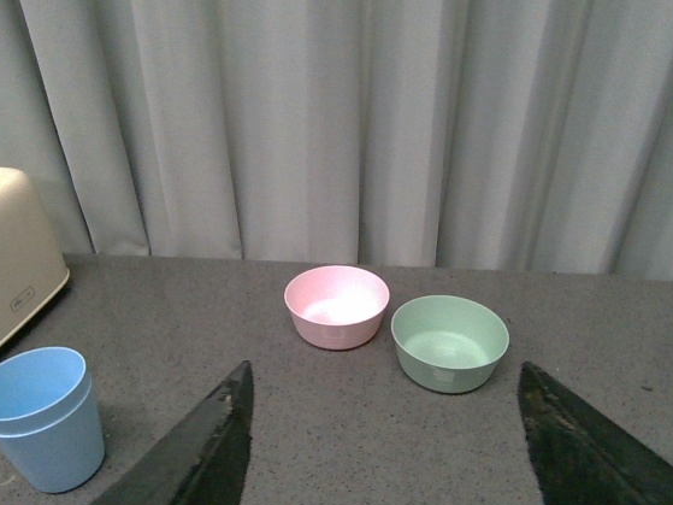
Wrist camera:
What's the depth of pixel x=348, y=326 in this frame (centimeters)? 49.5 cm
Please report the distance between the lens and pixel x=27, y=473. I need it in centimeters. 35.6 cm
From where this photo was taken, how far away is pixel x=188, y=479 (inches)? 2.7 in
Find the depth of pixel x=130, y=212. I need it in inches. 27.0 in
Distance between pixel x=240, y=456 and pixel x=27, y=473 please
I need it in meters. 0.366 m
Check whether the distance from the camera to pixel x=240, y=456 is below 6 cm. no
